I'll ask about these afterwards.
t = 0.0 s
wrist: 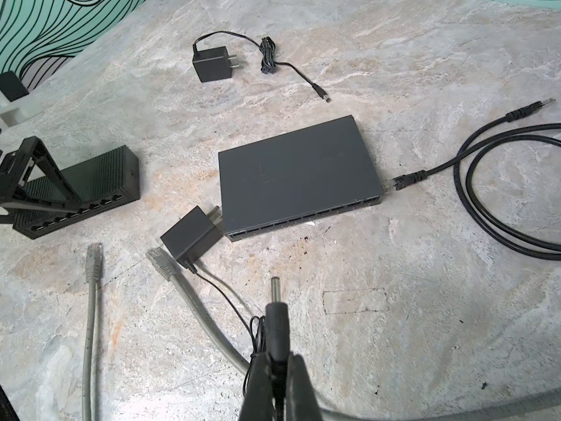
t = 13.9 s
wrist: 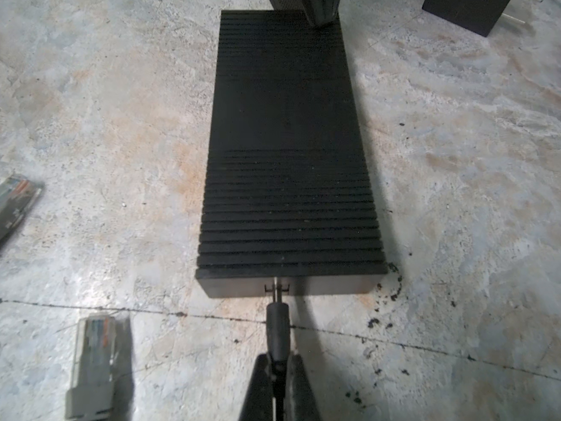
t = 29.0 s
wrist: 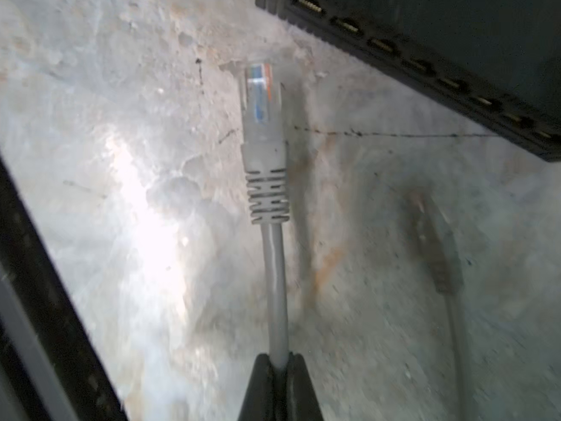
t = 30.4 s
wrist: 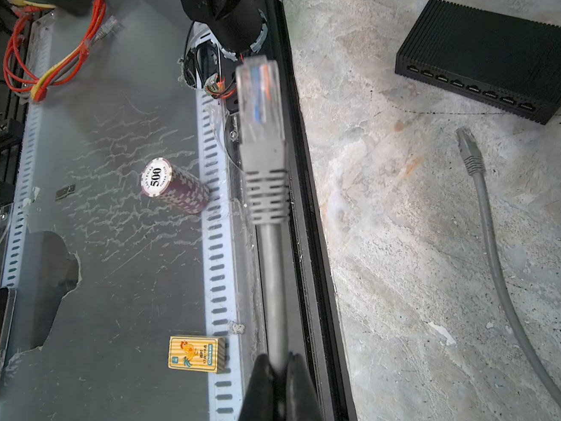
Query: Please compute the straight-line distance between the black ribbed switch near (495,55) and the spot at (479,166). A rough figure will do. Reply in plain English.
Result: The distance from the black ribbed switch near (495,55) to the spot at (479,166) is 93 mm.
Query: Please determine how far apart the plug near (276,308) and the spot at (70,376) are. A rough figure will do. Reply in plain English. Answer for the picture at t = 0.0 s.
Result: The distance of the plug near (276,308) from the spot at (70,376) is about 285 mm.
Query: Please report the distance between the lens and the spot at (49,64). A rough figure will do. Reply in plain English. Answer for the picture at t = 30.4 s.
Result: The camera sees the spot at (49,64) at a depth of 552 mm.
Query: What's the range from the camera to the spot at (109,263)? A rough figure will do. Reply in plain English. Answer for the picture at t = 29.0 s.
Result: The spot at (109,263) has a depth from the camera of 113 mm.
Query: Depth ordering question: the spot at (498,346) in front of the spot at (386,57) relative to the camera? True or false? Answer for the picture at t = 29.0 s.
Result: False.
